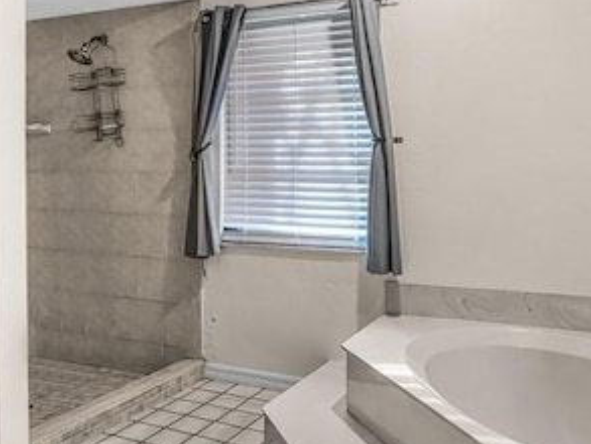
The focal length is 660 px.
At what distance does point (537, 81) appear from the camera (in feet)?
8.74

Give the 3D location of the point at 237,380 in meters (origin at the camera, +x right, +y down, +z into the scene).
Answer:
(-0.29, 0.79, 3.45)

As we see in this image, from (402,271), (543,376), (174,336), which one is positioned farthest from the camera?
(174,336)

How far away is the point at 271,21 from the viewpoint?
320 cm

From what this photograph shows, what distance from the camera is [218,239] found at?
11.1ft

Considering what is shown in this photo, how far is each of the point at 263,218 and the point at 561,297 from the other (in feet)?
4.77

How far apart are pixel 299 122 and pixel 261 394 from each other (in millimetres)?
1341

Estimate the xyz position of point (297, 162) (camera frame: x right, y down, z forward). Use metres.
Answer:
(0.01, -0.30, 3.23)

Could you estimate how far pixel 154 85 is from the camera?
355 cm

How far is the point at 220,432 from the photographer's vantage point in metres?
2.87

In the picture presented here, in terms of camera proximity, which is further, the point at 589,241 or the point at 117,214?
the point at 117,214

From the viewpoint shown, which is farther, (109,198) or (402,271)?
(109,198)

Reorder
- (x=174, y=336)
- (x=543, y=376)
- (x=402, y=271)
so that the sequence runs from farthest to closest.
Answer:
1. (x=174, y=336)
2. (x=402, y=271)
3. (x=543, y=376)

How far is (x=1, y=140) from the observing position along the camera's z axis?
2369 millimetres

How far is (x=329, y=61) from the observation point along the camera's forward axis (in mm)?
3085

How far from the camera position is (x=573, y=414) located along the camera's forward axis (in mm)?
2427

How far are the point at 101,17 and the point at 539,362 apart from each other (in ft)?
9.51

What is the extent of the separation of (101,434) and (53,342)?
4.47ft

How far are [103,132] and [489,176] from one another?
213 cm

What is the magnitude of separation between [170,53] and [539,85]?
1.91 metres

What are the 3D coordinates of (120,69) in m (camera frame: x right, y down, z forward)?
(-0.98, -0.86, 3.65)

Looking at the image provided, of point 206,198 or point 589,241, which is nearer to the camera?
point 589,241

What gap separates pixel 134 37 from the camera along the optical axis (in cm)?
359
